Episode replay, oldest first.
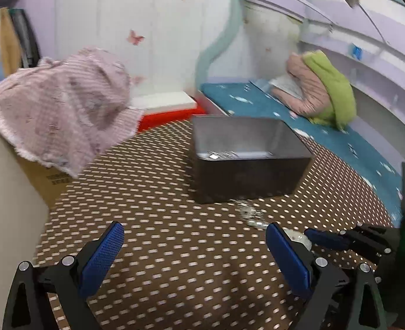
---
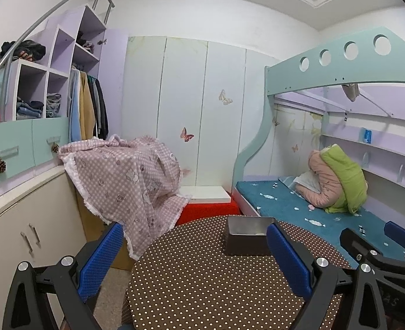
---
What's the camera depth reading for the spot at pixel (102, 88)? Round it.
approximately 132cm
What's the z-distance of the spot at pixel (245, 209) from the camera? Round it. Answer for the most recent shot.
approximately 147cm
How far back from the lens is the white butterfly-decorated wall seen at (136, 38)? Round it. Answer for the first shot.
approximately 102cm
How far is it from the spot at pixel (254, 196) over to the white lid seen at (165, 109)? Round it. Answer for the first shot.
approximately 110cm
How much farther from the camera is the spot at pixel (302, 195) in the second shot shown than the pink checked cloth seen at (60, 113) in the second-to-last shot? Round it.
99cm
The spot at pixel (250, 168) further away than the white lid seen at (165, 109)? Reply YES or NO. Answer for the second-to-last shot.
NO
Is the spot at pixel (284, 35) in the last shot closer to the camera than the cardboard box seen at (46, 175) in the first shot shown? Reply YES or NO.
NO
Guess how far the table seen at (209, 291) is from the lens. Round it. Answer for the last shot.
approximately 29cm
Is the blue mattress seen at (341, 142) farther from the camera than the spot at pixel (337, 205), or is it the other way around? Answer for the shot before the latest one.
the blue mattress seen at (341, 142)
